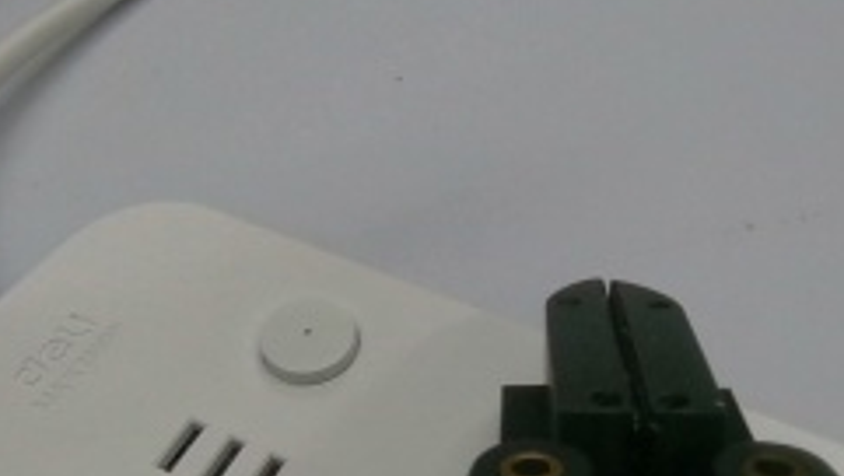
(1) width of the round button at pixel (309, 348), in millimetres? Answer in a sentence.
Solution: The breadth of the round button at pixel (309, 348) is about 14 mm.
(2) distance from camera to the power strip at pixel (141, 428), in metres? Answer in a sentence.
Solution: The camera sees the power strip at pixel (141, 428) at a depth of 0.103 m.
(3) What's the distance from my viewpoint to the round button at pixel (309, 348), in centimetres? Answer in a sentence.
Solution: The round button at pixel (309, 348) is at a depth of 11.1 cm.
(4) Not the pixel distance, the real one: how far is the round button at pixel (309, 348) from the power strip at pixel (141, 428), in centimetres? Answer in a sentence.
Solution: The power strip at pixel (141, 428) lies at a distance from the round button at pixel (309, 348) of about 2.5 cm.
